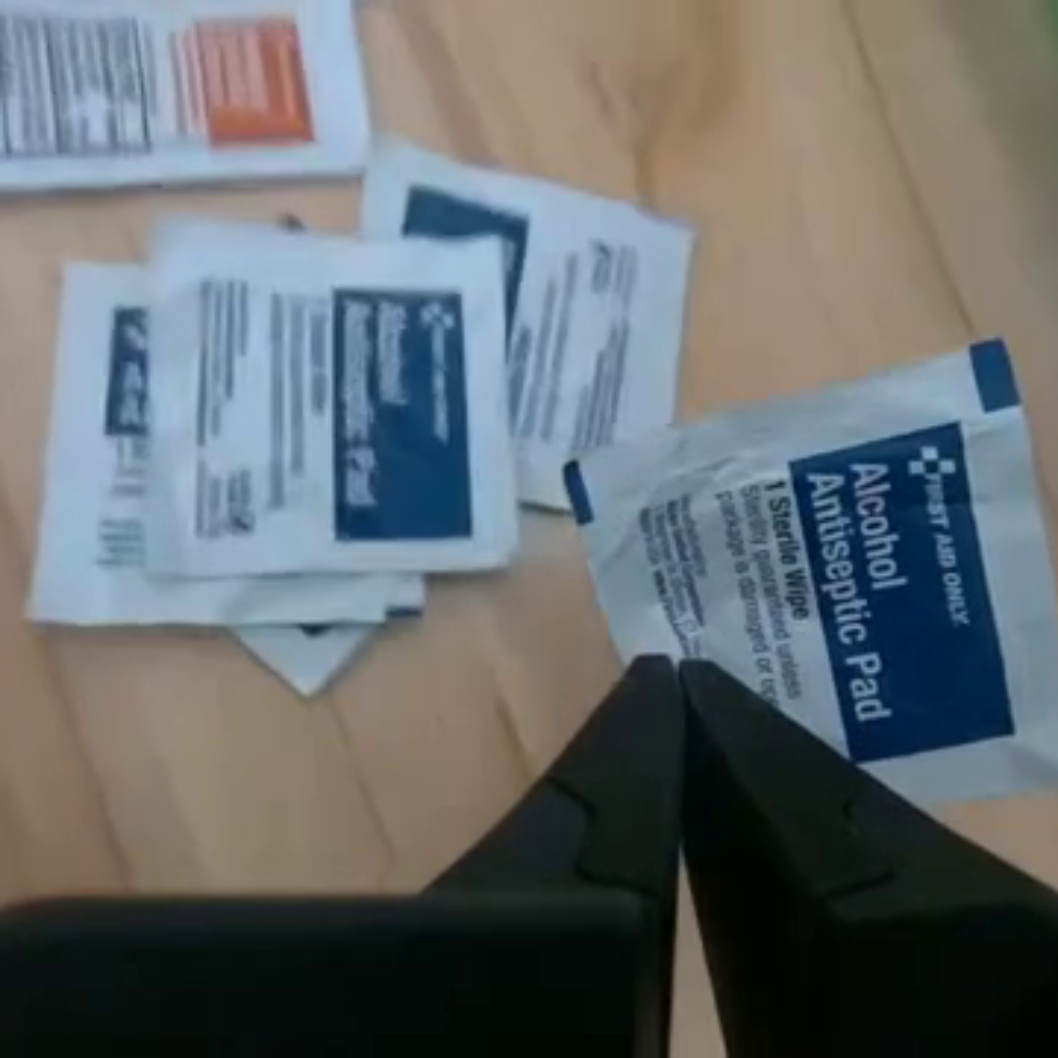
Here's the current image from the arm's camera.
width across the wipe packet at (333, 456) - 5cm
the wipe packet at (333, 456) depth estimate - 13cm
